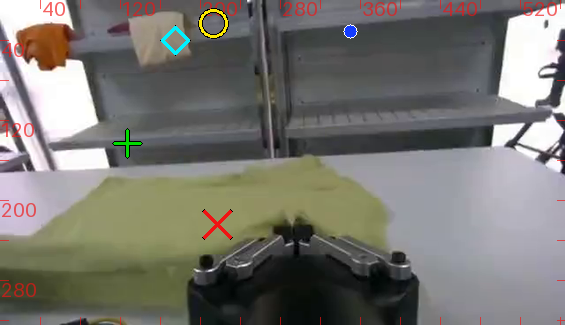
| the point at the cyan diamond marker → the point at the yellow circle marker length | 16 cm |
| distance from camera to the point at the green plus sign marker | 116 cm |
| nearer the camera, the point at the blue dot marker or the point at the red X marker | the point at the red X marker |
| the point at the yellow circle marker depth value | 105 cm |
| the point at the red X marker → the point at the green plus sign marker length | 92 cm |
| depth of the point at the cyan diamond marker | 100 cm |
